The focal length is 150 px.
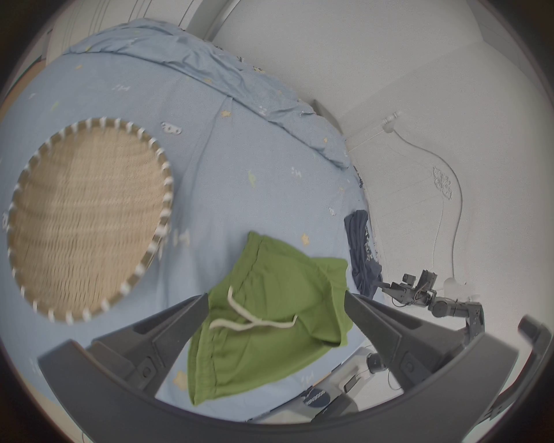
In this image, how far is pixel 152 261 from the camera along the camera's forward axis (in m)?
0.18

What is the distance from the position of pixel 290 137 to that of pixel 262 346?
69.6 cm

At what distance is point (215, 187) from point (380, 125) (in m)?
1.45

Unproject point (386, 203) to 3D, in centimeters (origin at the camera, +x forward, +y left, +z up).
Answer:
(88.9, -75.8, 12.6)

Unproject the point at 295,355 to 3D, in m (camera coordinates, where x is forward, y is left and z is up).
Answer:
(0.247, -0.038, -0.281)

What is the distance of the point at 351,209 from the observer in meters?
0.76

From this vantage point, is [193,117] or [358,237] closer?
[193,117]

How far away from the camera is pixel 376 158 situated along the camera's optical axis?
3.277 feet

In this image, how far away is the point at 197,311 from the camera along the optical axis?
7.3cm

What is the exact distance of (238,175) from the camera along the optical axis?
0.35 metres

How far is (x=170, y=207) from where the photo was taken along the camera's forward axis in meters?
0.17

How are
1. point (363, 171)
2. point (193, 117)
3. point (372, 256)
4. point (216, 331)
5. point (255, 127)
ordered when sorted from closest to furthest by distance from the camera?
point (216, 331) < point (193, 117) < point (255, 127) < point (372, 256) < point (363, 171)

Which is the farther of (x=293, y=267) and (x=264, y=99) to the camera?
(x=264, y=99)

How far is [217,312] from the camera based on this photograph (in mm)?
193

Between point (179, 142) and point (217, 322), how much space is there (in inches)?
13.88

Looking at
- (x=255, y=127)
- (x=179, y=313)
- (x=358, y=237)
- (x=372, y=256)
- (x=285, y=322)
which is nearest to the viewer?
(x=179, y=313)

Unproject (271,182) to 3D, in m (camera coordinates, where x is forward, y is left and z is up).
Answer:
(0.416, 0.015, 0.111)

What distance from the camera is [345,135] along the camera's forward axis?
1.36 meters

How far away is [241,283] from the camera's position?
0.715ft

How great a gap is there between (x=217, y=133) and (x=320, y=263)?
0.45 meters

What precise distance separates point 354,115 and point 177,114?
1735 millimetres

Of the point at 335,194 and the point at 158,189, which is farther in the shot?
the point at 335,194

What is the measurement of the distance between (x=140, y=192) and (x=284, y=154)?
0.45 metres
